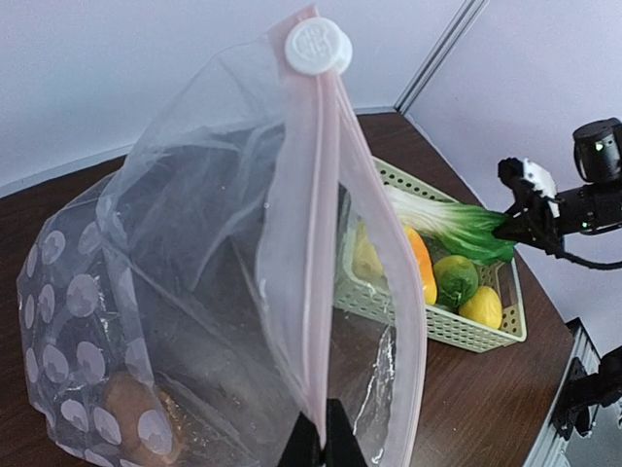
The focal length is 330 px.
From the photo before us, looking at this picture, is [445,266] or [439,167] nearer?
[445,266]

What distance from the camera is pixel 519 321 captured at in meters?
0.397

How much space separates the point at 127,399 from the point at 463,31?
0.883 metres

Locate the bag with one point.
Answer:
[185, 282]

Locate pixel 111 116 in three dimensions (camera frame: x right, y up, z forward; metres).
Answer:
(-0.278, 0.170, 0.355)

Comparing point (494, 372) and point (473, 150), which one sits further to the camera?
point (473, 150)

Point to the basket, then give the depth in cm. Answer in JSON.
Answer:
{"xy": [458, 331], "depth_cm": 38.9}

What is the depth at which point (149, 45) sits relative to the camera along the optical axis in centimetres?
31.2

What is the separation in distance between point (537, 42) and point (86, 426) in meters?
0.931

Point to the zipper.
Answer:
(315, 243)

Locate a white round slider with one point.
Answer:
(318,46)

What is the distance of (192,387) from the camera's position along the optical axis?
25.8cm

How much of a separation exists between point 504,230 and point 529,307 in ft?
0.877

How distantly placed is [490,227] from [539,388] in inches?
12.66

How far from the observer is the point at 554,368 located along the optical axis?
498 millimetres

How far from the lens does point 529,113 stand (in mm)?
568

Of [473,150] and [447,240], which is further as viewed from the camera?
[473,150]

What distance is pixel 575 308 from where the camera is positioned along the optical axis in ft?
2.010

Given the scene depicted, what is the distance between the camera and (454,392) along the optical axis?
39.0cm

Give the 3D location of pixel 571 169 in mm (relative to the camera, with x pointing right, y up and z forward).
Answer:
(529, 154, 534)

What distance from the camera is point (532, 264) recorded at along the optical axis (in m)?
0.671
